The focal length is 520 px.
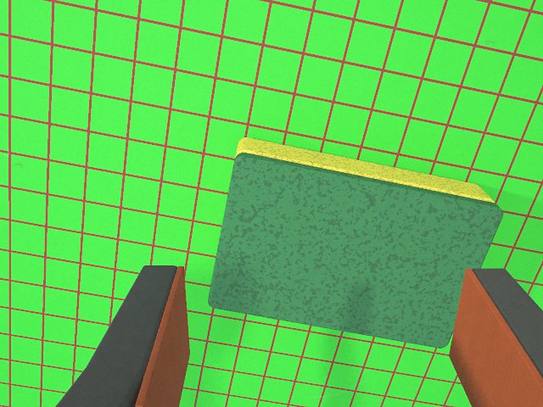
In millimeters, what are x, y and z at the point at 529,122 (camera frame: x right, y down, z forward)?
(92, -29, 184)

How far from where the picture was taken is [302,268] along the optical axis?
0.592 feet

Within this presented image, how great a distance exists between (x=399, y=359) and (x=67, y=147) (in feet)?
0.529

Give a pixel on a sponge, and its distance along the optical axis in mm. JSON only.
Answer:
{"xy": [348, 243], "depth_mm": 177}

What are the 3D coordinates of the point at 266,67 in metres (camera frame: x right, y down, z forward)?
(-0.002, -0.046, 0.177)

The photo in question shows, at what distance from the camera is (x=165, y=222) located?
201mm

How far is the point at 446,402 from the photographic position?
0.774 feet

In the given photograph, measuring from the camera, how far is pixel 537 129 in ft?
0.606

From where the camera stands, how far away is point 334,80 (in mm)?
178

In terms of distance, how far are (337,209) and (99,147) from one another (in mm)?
89

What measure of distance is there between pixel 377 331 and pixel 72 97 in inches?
5.41

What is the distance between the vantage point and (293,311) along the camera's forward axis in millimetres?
188

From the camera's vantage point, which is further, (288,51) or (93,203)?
(93,203)

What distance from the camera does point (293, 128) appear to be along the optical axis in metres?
0.185

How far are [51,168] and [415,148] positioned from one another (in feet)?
0.439

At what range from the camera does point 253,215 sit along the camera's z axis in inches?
6.79

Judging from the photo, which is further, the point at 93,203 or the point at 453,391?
the point at 453,391
